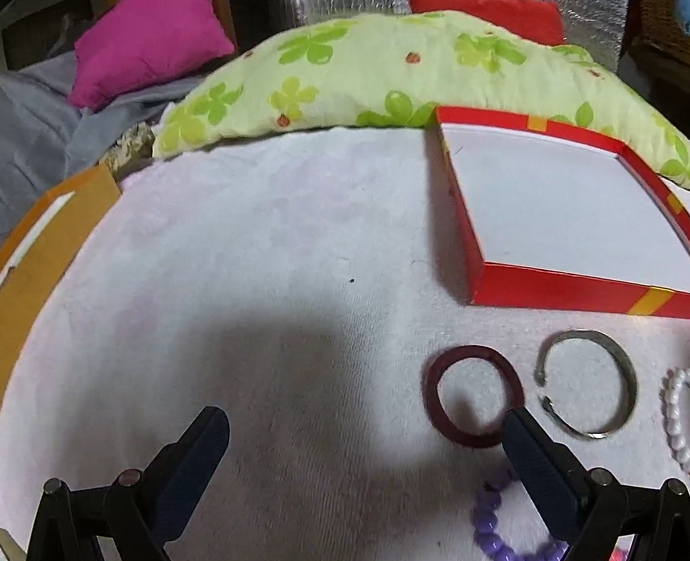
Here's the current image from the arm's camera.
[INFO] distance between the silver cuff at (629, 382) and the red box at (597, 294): 0.05 metres
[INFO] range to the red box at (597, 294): 0.14 metres
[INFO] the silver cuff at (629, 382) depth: 0.12 metres
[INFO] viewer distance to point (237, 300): 0.19 metres
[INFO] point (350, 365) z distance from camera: 0.15 metres
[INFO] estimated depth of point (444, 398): 0.13 metres
